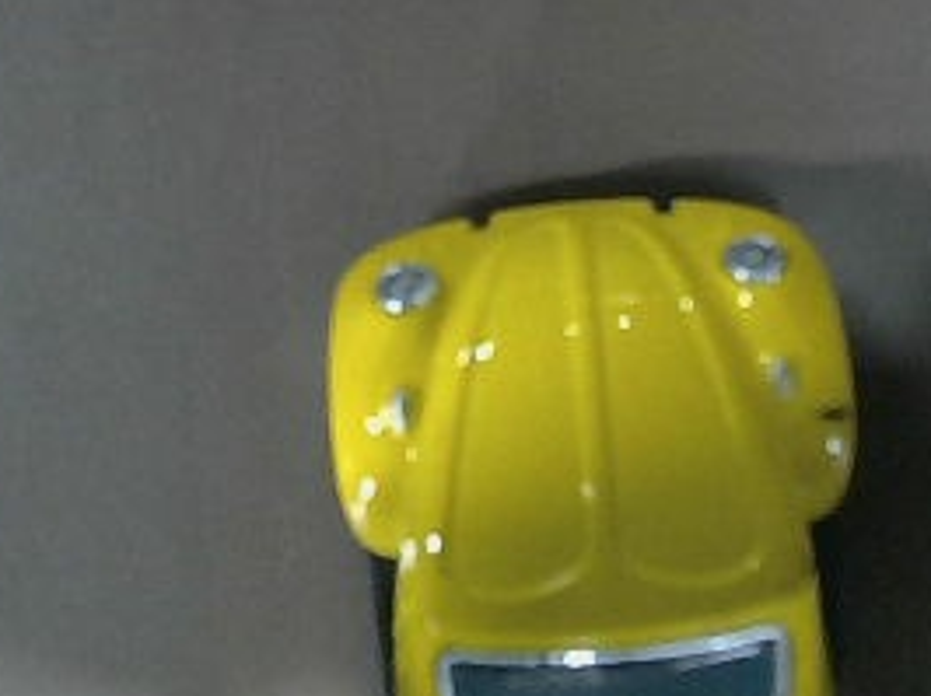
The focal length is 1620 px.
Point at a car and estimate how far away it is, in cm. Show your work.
Location: (589, 393)
Endpoints: (388, 641), (821, 623)
Apparent size = sqrt((821 - 388)^2 + (641 - 623)^2) = 433 px
Real size ≈ 3.9 cm
Depth = focal length * real size / apparent size = 1620 * 3.9 / 433 = 14.6 cm
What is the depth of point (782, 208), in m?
0.17
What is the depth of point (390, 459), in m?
0.15
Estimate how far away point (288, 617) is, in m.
0.17
